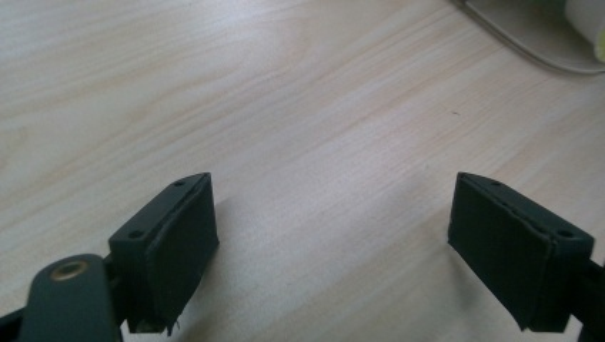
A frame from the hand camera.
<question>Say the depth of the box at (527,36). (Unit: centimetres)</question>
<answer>~15.3 centimetres</answer>
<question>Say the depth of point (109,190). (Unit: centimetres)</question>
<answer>~10.8 centimetres</answer>
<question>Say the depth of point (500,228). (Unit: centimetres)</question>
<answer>~6.5 centimetres</answer>
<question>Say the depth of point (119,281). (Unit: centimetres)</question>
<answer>~6.0 centimetres</answer>
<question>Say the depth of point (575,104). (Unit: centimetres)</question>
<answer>~13.9 centimetres</answer>
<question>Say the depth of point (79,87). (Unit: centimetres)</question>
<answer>~12.6 centimetres</answer>
